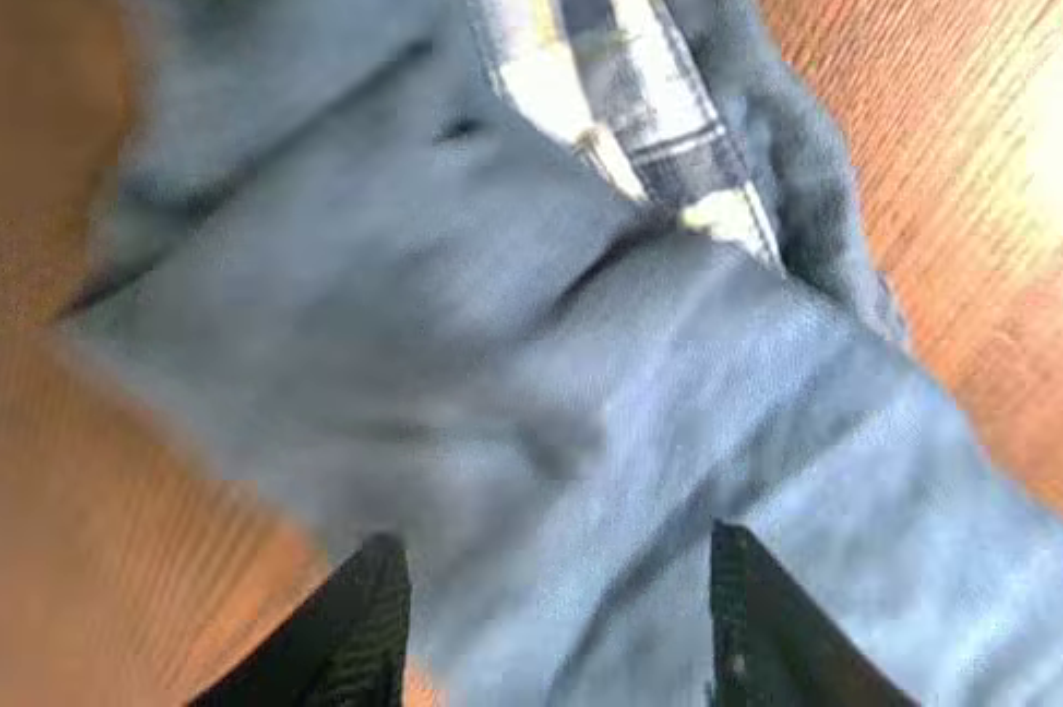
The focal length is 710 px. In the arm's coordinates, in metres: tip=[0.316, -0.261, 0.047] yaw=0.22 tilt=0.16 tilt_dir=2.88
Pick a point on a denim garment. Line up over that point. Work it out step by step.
Denim garment: at (559, 315)
Spot straight below the gripper: (555, 451)
Offset right in the picture ≈ -0.001 m
Offset up in the picture ≈ 0.025 m
Picture right, in the arm's axes = (cos(yaw), sin(yaw)) = (cos(0.22), sin(0.22)) = (0.976, 0.218)
Picture up, in the arm's axes = (-sin(yaw), cos(yaw)) = (-0.218, 0.976)
Move = offset right × picture right + offset up × picture up = -0.001 × (0.976, 0.218) + 0.025 × (-0.218, 0.976) = (-0.006, 0.024) m
Goal = tip + move = (0.316, -0.261) + (-0.006, 0.024) = (0.310, -0.237) m
Length of the move = √((-0.006)² + 0.024²) = 0.025 m
Lined up before moving (within 0.02 m)? 0.025 ≥ 0.02, so no
